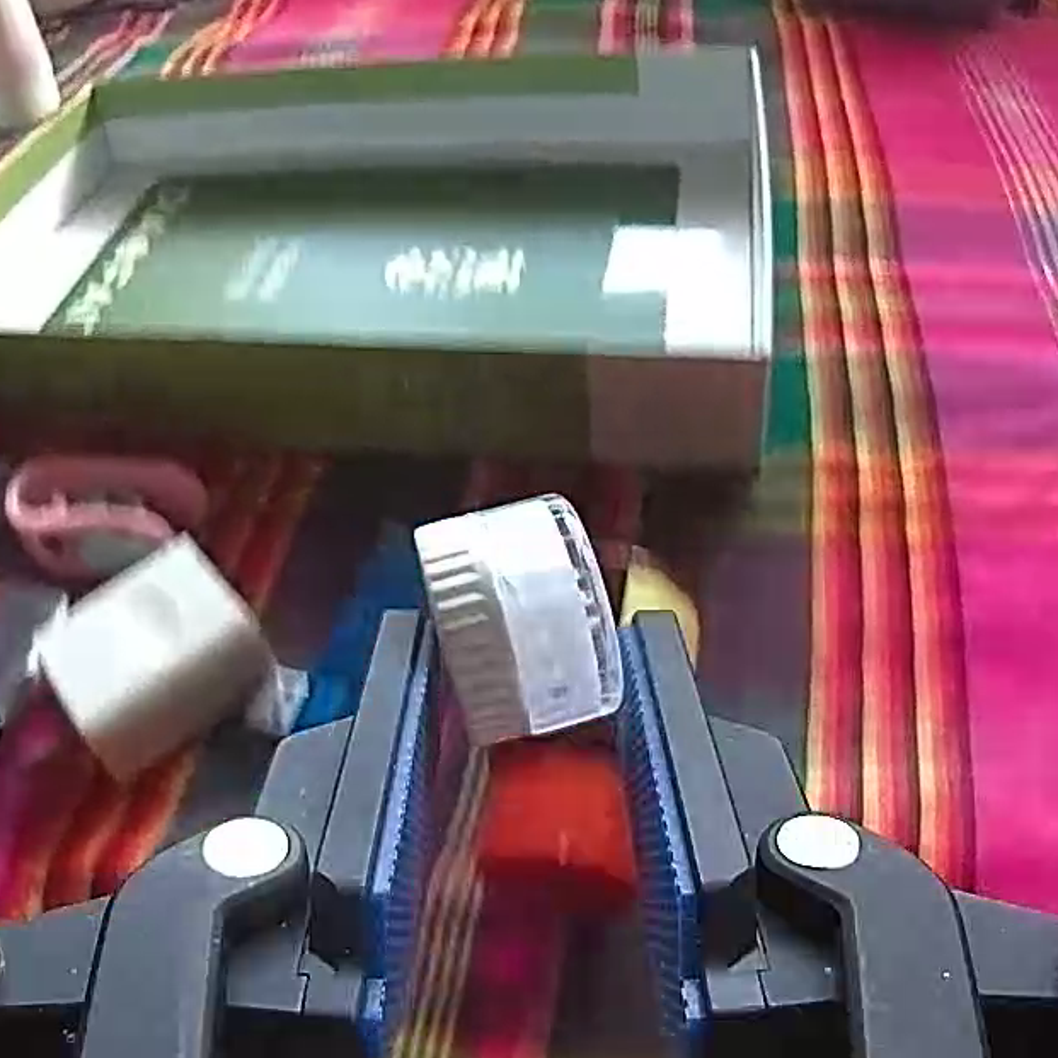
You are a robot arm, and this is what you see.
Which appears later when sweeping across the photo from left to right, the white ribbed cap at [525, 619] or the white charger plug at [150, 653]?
The white ribbed cap

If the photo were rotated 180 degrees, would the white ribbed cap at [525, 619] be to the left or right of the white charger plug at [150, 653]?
Left

